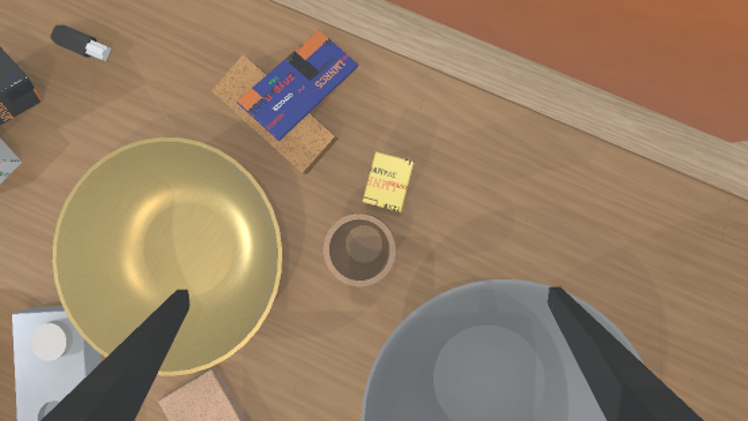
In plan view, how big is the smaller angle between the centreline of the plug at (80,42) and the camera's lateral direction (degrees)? 23
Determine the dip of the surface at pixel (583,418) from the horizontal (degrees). 55
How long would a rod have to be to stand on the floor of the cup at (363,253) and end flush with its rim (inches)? 1.5
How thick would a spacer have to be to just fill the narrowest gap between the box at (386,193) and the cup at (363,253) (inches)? 0.4
